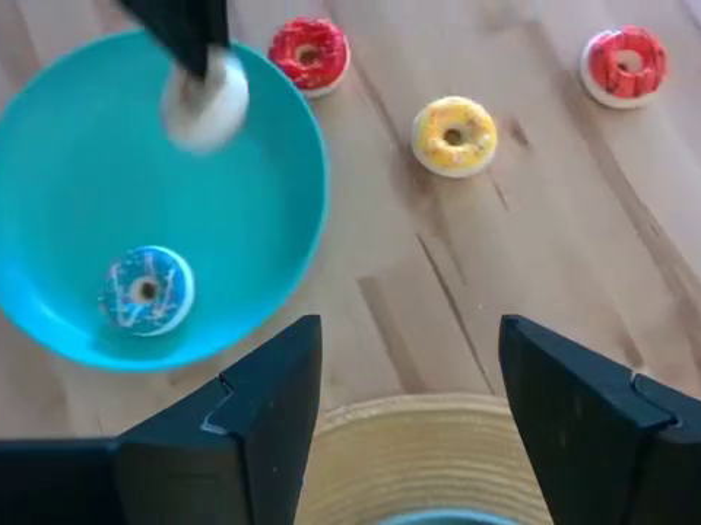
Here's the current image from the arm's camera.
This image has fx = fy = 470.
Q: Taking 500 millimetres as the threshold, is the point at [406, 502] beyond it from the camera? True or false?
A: false
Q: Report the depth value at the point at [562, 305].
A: 271 millimetres
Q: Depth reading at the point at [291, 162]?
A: 284 millimetres
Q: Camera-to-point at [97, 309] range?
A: 277 millimetres
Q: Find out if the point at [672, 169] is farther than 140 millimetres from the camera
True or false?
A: true
